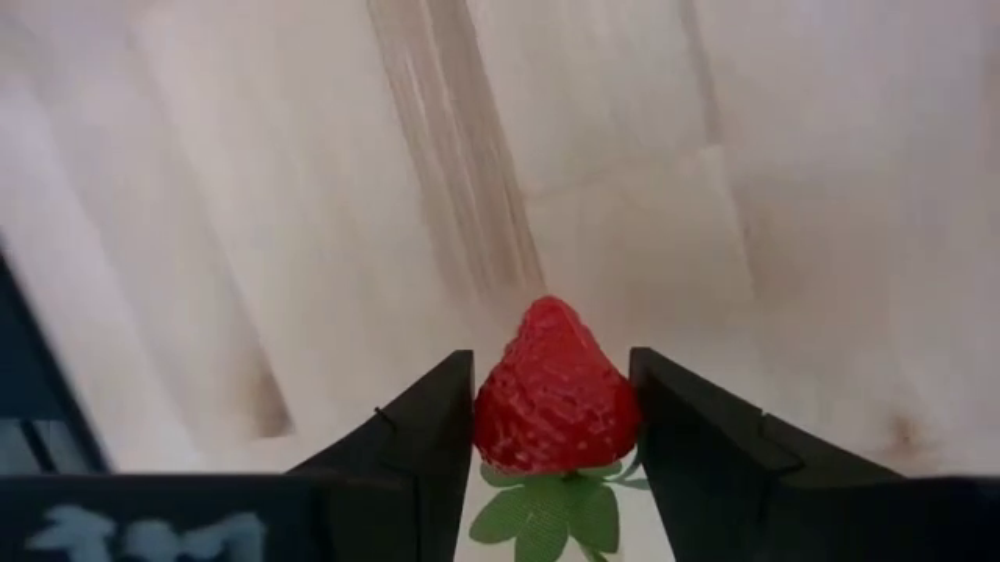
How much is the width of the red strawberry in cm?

2.9 centimeters

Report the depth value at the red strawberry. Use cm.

8.9 centimeters

